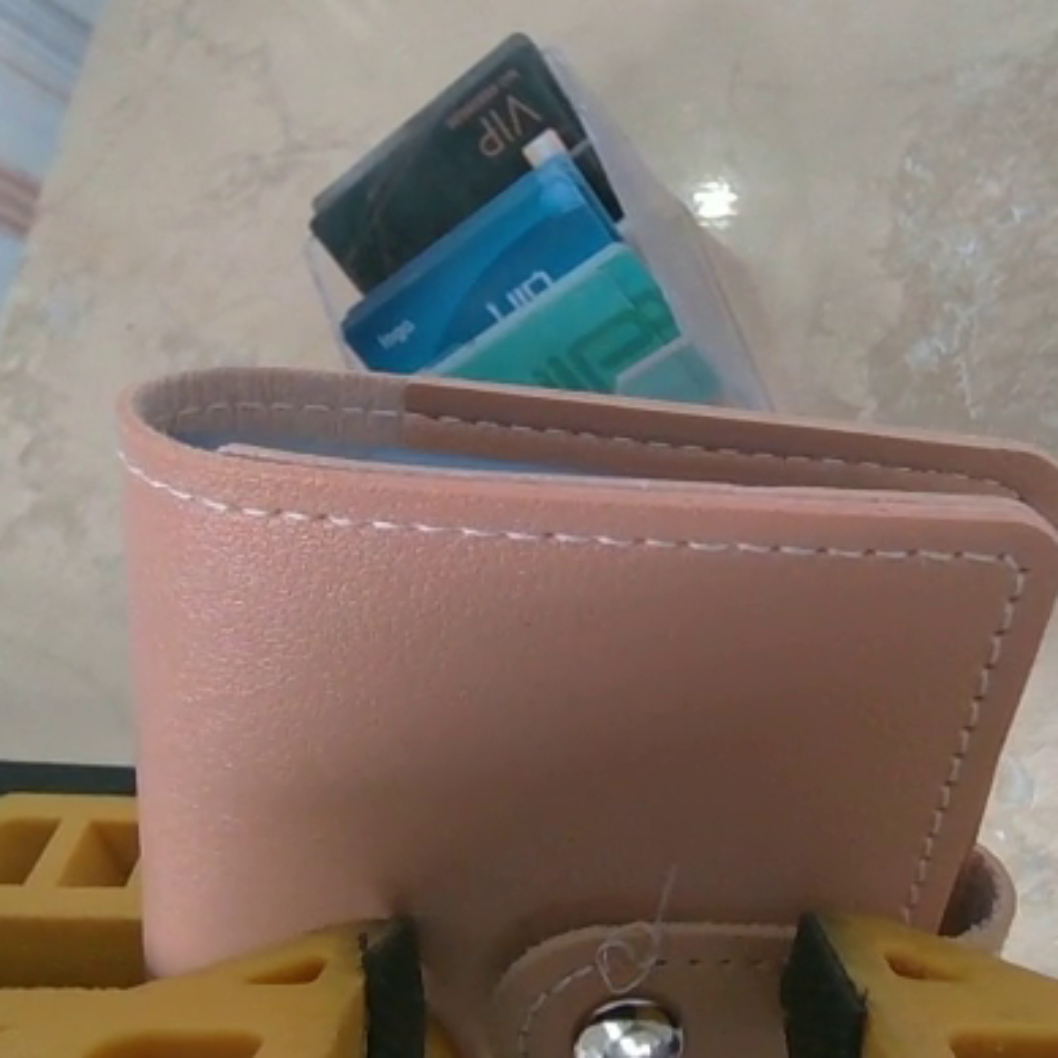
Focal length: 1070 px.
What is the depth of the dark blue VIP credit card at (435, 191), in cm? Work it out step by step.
Real size ≈ 8.8 cm
Edge pixels: (326, 246), (579, 120)
Apparent size = √((579 - 326)² + (246 - 120)²) = 283 px
Depth = focal length · real size / apparent size = 1070 · 8.8 / 283 = 33.3 cm
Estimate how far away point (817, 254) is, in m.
0.318
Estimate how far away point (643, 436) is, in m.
0.090
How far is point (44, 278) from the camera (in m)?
0.560
